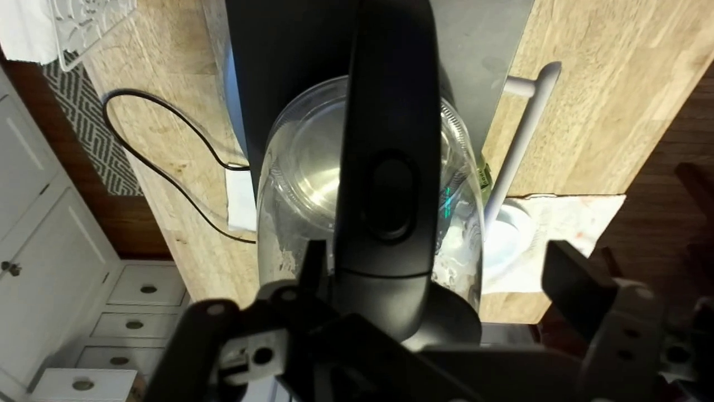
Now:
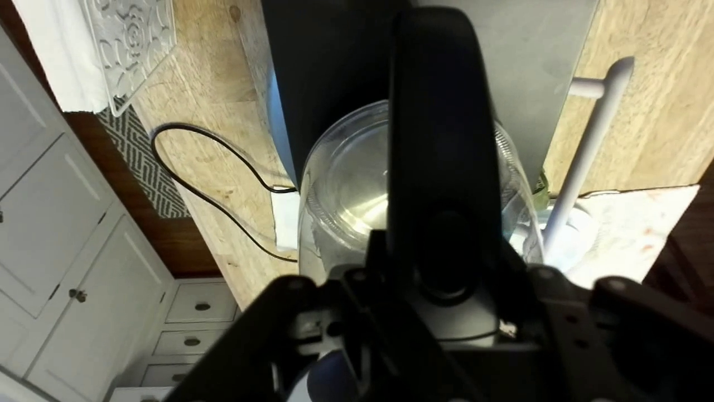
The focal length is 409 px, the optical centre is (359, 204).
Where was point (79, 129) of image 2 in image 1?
[25, 93]
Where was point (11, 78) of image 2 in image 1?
out of view
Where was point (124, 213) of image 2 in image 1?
[69, 186]
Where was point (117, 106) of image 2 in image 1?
[67, 62]
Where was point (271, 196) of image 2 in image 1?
[225, 173]
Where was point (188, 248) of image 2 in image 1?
[137, 228]
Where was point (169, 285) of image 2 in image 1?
[114, 266]
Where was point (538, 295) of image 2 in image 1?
on the gripper
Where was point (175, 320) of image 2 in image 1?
[118, 302]
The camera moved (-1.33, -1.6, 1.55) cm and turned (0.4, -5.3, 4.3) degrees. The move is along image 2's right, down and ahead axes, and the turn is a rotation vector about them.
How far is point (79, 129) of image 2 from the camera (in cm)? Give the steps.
Same point in image 1: (25, 93)
Lens distortion: small
Without the rotation = (25, 93) rotated by (-0.4, 5.3, -4.3) degrees = (78, 126)
Disparity in y = 126 - 129 = -3 px, too small to triangulate
Depth by eye: about 153.8 cm
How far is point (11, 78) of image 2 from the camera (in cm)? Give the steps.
Same point in image 1: out of view, so can't triangulate
Depth by eye: about 121.9 cm
